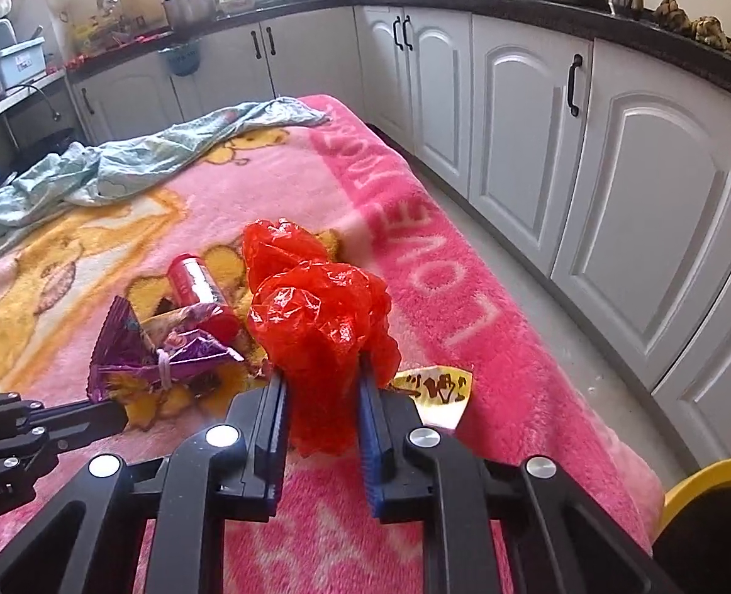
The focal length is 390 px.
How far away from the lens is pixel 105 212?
417 mm

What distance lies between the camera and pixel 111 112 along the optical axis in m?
1.224

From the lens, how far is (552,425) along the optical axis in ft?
0.631

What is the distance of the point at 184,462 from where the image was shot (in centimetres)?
6.7

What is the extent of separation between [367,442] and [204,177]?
45.9 cm

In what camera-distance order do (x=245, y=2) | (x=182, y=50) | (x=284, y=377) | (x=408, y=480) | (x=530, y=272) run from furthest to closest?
(x=245, y=2)
(x=182, y=50)
(x=530, y=272)
(x=284, y=377)
(x=408, y=480)

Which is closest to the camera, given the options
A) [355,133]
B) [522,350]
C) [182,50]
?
[522,350]

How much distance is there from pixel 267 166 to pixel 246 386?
12.44 inches

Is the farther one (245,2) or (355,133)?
(245,2)

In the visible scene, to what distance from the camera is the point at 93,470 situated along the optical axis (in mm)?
59

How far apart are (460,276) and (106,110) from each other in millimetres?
1655

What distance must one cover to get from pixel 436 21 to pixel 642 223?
2.642 ft

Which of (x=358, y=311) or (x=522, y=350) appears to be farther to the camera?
(x=522, y=350)

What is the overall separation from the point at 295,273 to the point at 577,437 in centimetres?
18.2

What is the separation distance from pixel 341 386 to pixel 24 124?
188.8cm

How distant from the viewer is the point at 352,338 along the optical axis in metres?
0.109

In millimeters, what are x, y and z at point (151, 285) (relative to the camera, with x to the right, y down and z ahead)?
(-189, -8, 306)

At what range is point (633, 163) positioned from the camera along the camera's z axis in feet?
1.782

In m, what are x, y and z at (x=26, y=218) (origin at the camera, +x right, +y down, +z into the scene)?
(-0.511, -0.110, 0.407)

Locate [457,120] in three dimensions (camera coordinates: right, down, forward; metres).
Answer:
(0.291, -0.526, 1.061)

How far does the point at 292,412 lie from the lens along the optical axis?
0.362 feet

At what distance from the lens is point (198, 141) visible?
502 mm

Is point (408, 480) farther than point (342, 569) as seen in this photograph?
No
